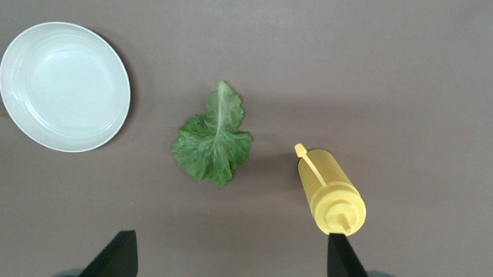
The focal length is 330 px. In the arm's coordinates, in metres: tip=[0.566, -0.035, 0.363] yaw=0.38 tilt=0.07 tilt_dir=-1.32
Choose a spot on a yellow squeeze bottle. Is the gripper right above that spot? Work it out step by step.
Yellow squeeze bottle: pixel (336, 204)
Going straight down, the gripper lands at: (250, 117)
Error right in the picture ≈ 0.101 m
Error up in the picture ≈ -0.074 m
Picture right, in the arm's axes = (cos(yaw), sin(yaw)) = (cos(0.38), sin(0.38)) = (0.929, 0.371)
Picture up, in the arm's axes = (-sin(yaw), cos(yaw)) = (-0.371, 0.929)
Move = error right * picture right + error up * picture up = 0.101 * (0.929, 0.371) + (-0.074) * (-0.371, 0.929) = (0.121, -0.031) m
New position = tip + move = (0.566, -0.035) + (0.121, -0.031) = (0.687, -0.066) m
Distance to move = sqrt(0.121^2 + (-0.031)^2) = 0.125 m
Lined up (within 0.02 m)? 0.125 >= 0.02, so no
